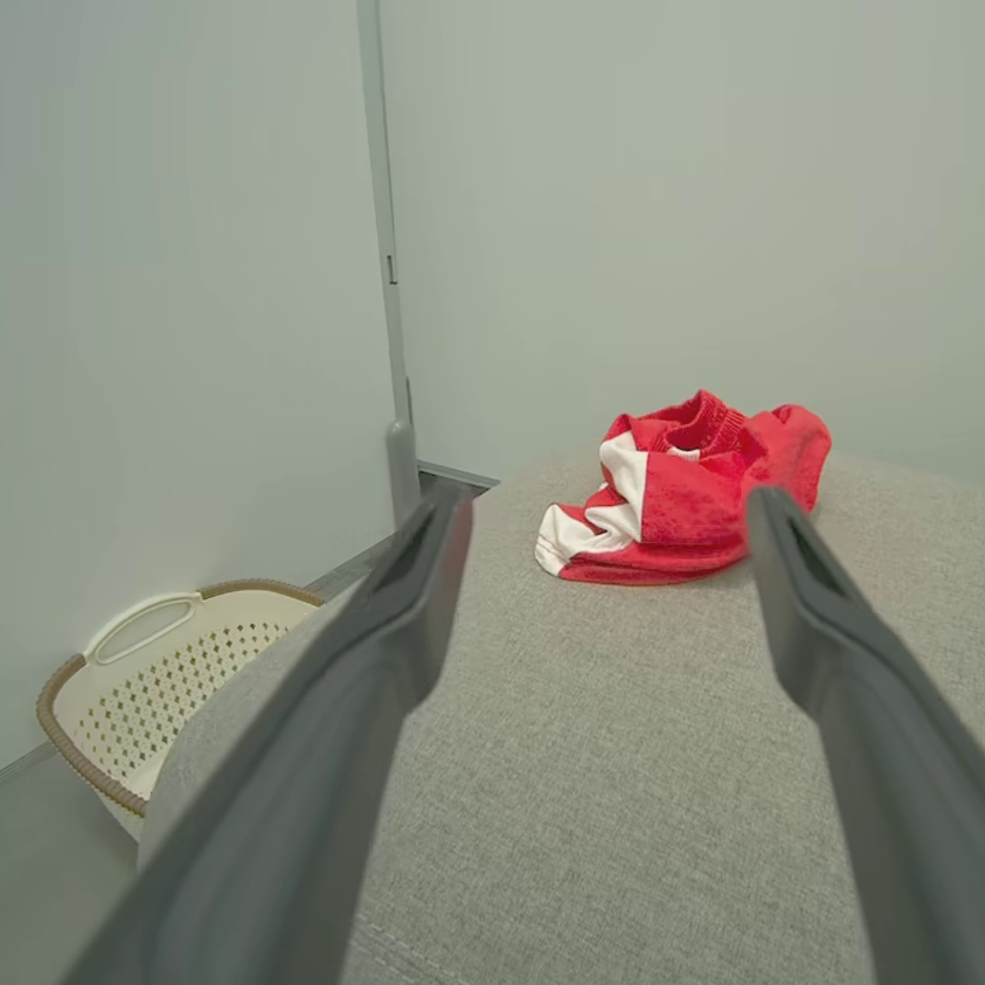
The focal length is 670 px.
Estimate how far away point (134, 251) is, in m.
0.60
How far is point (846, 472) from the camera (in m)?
0.53
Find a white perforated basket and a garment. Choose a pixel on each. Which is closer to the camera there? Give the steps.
White perforated basket: at (171, 647), depth ~ 73.0 cm
Garment: at (658, 528), depth ~ 38.0 cm
Compare the depths: 38.0 < 73.0
Answer: garment
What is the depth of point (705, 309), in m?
0.90
